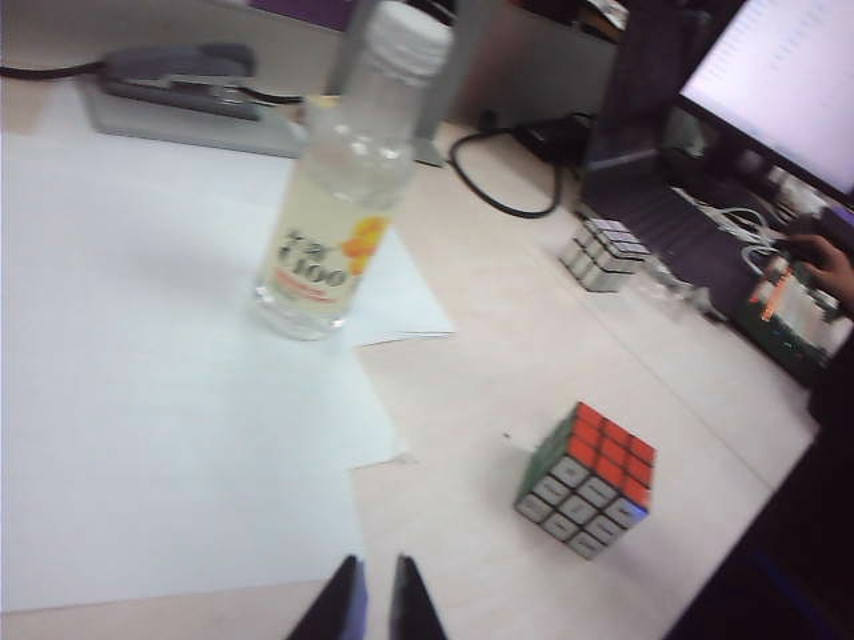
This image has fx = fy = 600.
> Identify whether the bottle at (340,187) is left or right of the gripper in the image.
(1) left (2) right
1
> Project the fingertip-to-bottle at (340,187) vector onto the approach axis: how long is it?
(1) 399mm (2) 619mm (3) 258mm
3
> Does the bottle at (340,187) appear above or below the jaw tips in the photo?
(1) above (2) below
1
